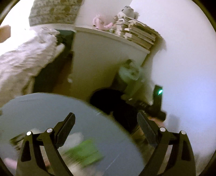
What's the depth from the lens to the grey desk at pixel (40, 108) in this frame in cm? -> About 19.2 centimeters
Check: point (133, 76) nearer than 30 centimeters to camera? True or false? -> False
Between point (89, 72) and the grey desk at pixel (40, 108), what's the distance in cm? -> About 49.0 centimeters
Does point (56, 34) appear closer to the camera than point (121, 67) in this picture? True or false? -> False
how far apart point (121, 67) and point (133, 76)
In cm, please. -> About 10.4 centimeters
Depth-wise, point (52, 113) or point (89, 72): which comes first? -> Point (52, 113)
